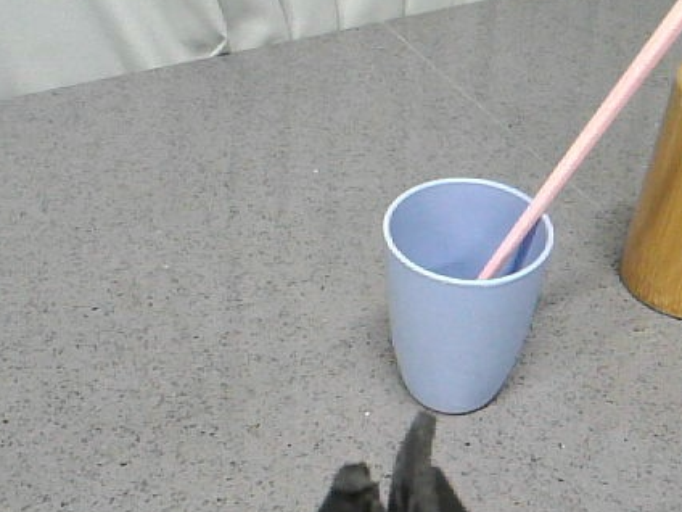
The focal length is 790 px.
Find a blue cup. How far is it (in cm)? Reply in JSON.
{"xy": [459, 326], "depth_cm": 35.6}
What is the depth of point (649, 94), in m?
0.674
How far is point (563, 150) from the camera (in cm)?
60.8
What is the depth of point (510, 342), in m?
0.379
